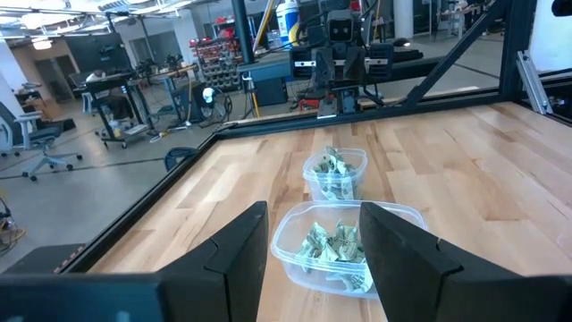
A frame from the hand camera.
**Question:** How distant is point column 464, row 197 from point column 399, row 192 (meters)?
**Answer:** I'd say 0.063 m.

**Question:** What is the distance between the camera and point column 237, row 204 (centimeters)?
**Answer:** About 36.6 cm.

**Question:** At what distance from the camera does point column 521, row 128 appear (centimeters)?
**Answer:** Around 38.2 cm.

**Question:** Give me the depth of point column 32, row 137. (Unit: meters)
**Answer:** Maybe 3.213 m.

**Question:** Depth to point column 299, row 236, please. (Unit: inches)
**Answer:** It's about 11.5 in away.

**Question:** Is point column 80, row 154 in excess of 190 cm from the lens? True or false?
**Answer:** true

